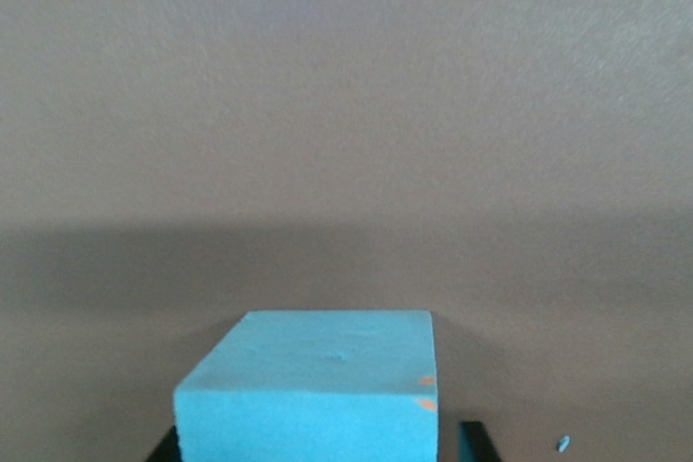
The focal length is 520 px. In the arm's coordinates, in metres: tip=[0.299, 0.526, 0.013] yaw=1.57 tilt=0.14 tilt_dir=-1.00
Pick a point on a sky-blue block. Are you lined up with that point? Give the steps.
Sky-blue block: pixel (313, 446)
Going straight down, the gripper lands at: (329, 436)
Error right in the picture ~ 0.003 m
Error up in the picture ~ 0.022 m
Picture right, in the arm's axes = (cos(yaw), sin(yaw)) = (cos(1.57), sin(1.57)) = (0.001, 1.000)
Picture up, in the arm's axes = (-sin(yaw), cos(yaw)) = (-1.000, 0.001)
Move = error right * picture right + error up * picture up = 0.003 * (0.001, 1.000) + 0.022 * (-1.000, 0.001) = (-0.022, 0.003) m
Target = tip + move = (0.299, 0.526) + (-0.022, 0.003) = (0.277, 0.529) m
Length of the move = sqrt((-0.022)**2 + 0.003**2) = 0.022 m
Lined up (within 0.02 m)? 0.022 >= 0.02, so no
